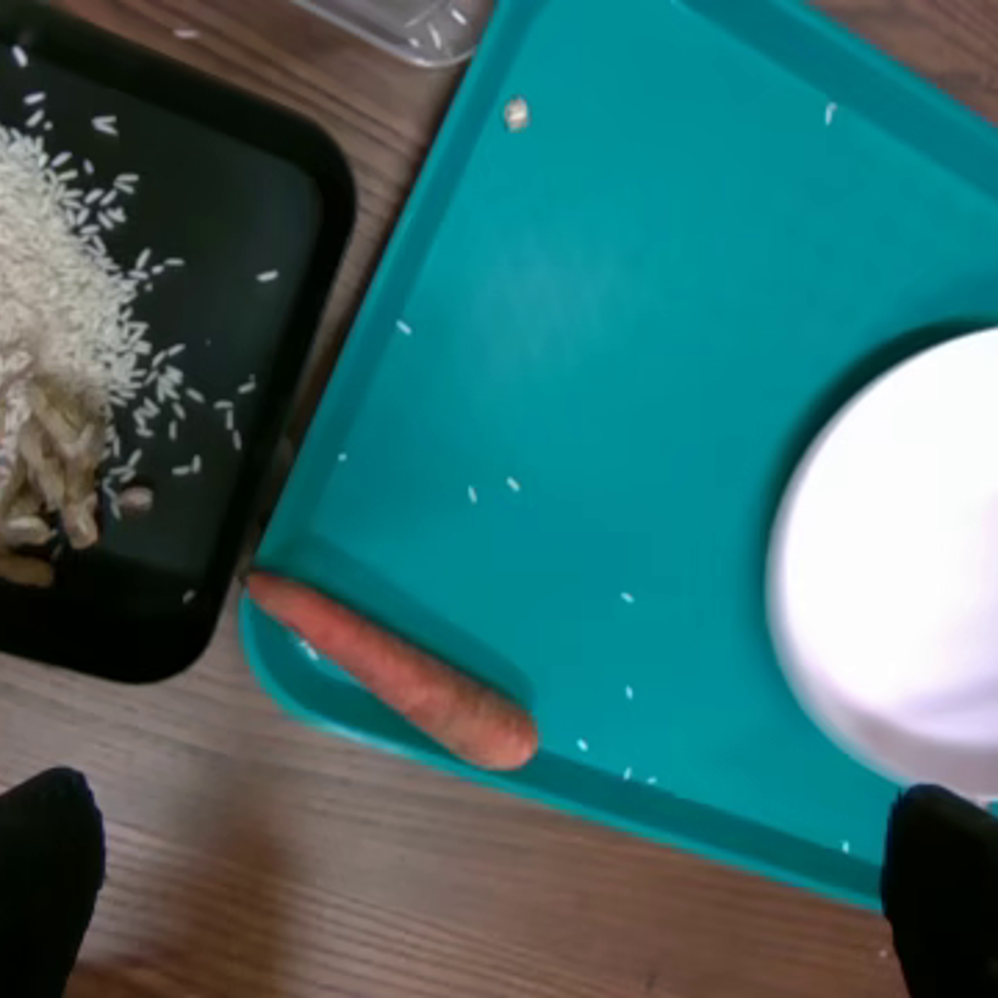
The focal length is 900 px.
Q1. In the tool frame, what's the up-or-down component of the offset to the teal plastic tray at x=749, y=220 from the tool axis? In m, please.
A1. up by 0.020

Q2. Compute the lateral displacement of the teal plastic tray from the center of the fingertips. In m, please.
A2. right by 0.092

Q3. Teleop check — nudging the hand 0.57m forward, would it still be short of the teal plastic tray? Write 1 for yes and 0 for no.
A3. 0

